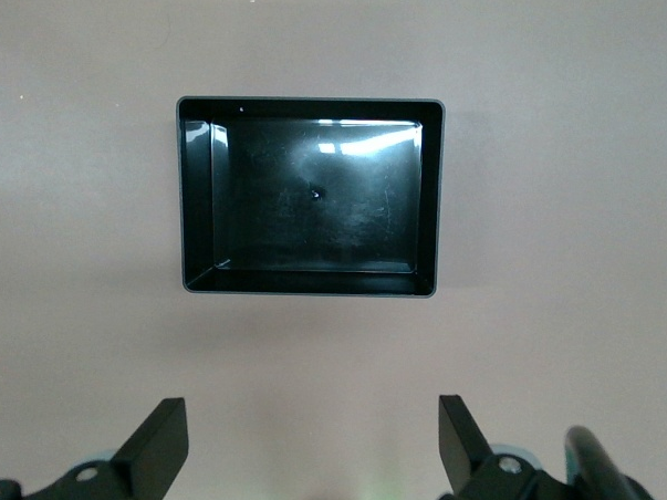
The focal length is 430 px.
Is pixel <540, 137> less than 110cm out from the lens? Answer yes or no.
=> yes
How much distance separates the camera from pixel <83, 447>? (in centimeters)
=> 69.6
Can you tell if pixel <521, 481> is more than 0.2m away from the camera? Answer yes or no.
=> no
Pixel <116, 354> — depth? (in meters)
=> 0.668
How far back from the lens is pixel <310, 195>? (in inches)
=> 24.2
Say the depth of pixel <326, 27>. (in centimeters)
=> 58.0
